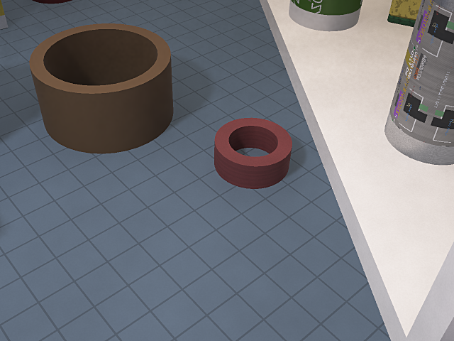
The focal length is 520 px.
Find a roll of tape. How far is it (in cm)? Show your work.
Location: (108, 106)
Endpoints: (37, 96), (171, 80)
Size in the image = √((171 − 37)² + (96 − 80)²) = 135 px
True size ≈ 8.9 cm
Distance from the camera = focal length × true size ÷ size in the image = 520 × 8.9 ÷ 135 = 34.3 cm
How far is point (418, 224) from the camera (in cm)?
28.9
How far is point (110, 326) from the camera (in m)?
0.255
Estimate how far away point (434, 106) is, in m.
0.303
